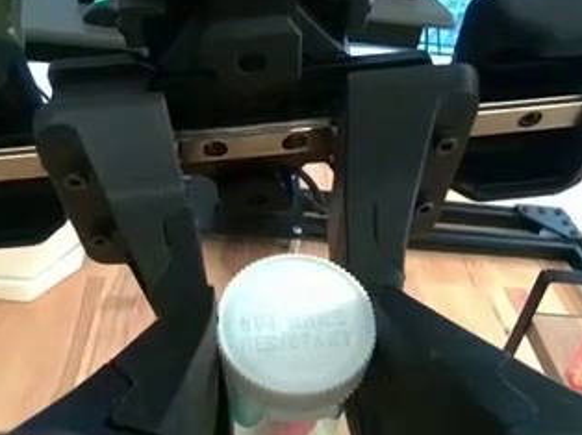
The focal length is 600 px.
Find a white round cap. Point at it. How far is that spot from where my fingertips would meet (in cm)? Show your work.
Where the fingertips would meet: at (299, 307), depth ≈ 10.9 cm
White round cap: at (295, 326), depth ≈ 9.2 cm
Ahead = object depth - fingertip depth = 9.2 - 10.9 = -1.7 cm
Right of the fingertips ≈ -0.2 cm
Down from the fingertips ≈ 0.0 cm
Straight-line distance = √(ahead² + right² + down²) = √((-1.7)² + (-0.2)² + 0.0²) = 1.7 cm
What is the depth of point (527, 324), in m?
0.37
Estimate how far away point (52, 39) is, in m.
0.91
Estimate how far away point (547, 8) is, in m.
0.14
